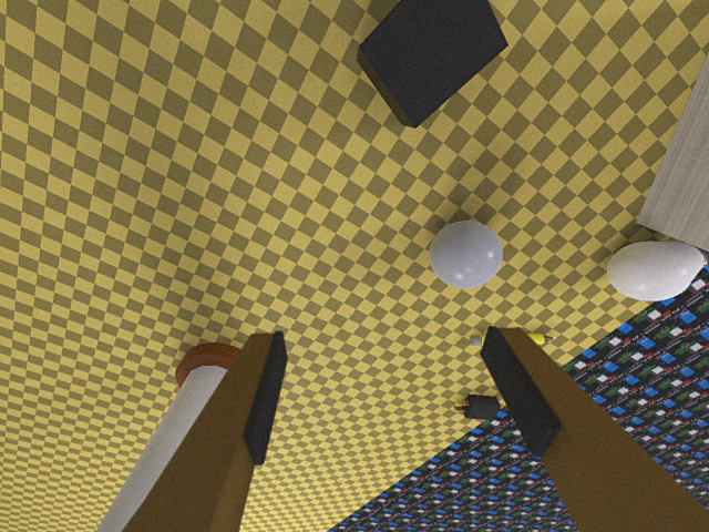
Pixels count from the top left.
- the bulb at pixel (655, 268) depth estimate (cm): 23
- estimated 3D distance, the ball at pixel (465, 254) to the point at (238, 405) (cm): 19
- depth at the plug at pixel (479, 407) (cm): 35
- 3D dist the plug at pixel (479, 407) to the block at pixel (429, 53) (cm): 38
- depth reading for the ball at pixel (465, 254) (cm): 21
